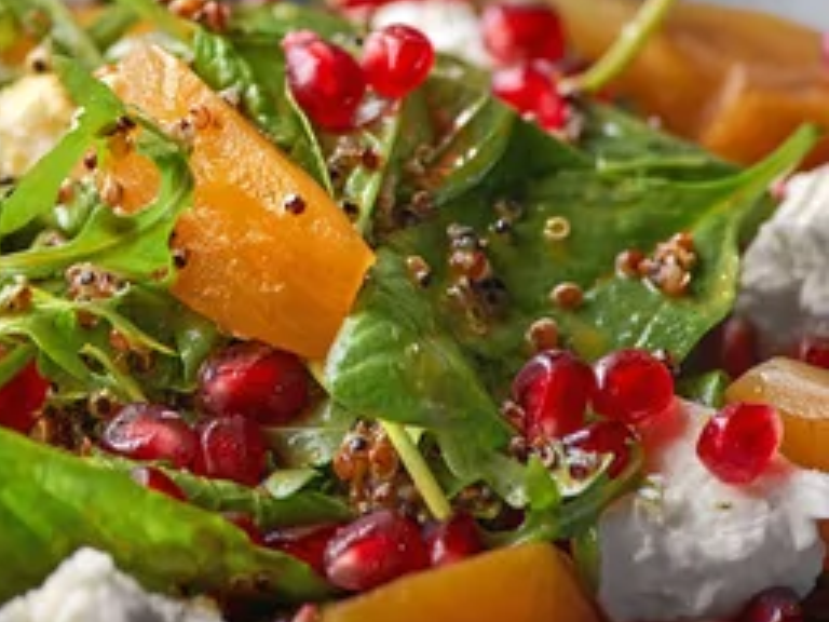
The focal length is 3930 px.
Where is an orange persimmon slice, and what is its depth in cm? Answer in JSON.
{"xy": [244, 215], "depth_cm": 41.2}
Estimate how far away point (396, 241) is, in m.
0.424
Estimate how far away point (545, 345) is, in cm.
42.4
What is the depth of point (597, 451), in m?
0.408
